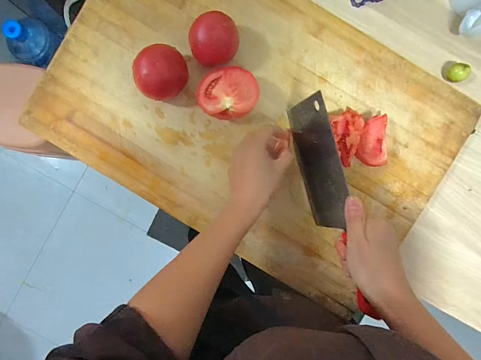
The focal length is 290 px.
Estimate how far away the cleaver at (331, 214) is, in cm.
36.3
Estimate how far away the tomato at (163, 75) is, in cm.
38.3
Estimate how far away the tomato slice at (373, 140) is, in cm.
40.3
